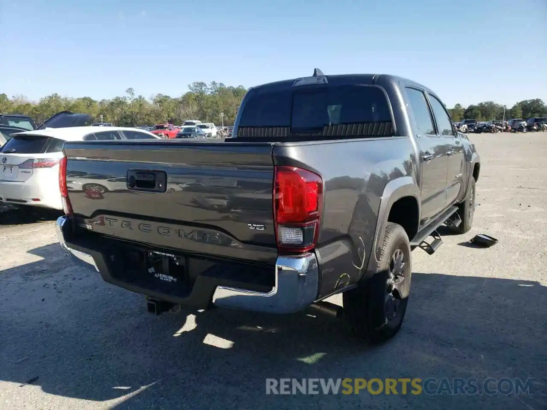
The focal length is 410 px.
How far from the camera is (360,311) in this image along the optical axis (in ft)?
9.78

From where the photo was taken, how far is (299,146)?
223 cm

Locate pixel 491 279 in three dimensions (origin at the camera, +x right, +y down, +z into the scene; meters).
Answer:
(2.39, 0.81, 4.54)

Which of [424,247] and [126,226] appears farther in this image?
[424,247]

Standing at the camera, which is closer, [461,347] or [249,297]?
[249,297]

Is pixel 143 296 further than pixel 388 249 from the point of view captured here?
Yes

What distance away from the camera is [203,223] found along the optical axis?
2.49 m

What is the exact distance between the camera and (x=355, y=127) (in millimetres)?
3918

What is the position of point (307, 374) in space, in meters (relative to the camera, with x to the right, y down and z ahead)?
(0.24, 1.18, 2.87)

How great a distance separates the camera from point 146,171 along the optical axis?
2.68 metres

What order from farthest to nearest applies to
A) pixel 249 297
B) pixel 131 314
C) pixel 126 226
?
pixel 131 314 > pixel 126 226 > pixel 249 297

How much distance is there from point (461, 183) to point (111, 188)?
4.62 metres

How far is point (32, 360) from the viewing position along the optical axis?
311 centimetres

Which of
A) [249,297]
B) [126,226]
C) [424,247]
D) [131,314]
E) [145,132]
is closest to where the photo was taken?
[249,297]

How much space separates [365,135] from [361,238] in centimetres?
147

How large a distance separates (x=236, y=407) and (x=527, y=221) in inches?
253

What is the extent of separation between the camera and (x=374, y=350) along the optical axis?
3152mm

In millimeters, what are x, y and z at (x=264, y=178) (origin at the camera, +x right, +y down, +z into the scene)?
(-49, -141, 2227)

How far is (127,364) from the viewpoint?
3.04m

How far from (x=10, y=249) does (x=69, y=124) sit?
6.33 meters

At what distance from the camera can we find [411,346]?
10.5 feet

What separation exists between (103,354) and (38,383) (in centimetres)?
47

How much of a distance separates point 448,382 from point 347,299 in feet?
2.75
